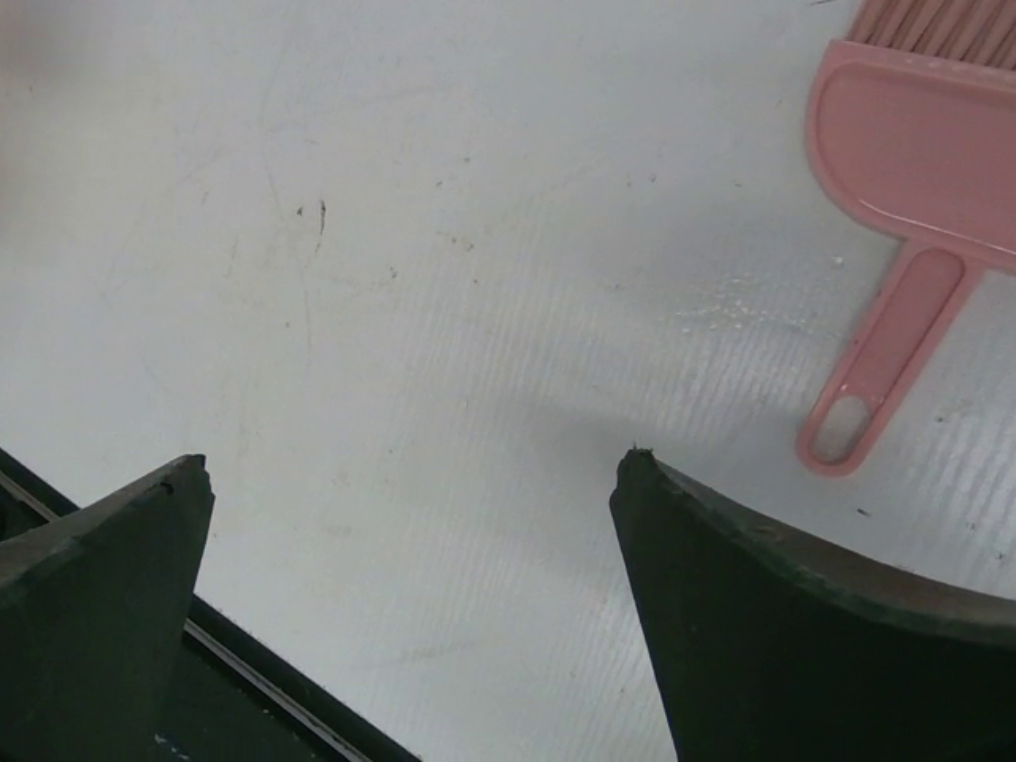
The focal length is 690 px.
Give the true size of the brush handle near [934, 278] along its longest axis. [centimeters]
I'd say 8.0 cm.
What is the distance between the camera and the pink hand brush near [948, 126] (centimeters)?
The pink hand brush near [948, 126] sits about 21.2 cm away.
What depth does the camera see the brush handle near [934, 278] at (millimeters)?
Looks like 215 mm.
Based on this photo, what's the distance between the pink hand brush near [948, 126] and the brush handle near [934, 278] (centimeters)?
About 4.7 cm apart.
